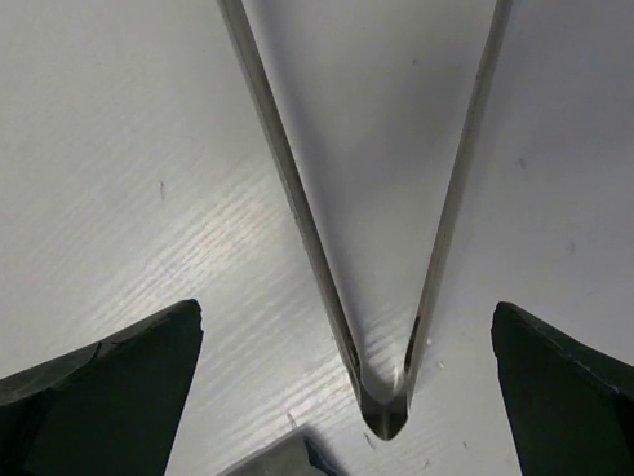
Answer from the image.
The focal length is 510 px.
[INFO] pixel x=532, y=208 distance to camera: 19 centimeters
[INFO] estimated depth of pixel x=222, y=25: 19 centimeters
[INFO] nearer item, pixel x=75, y=290 vs pixel x=473, y=78: pixel x=473, y=78
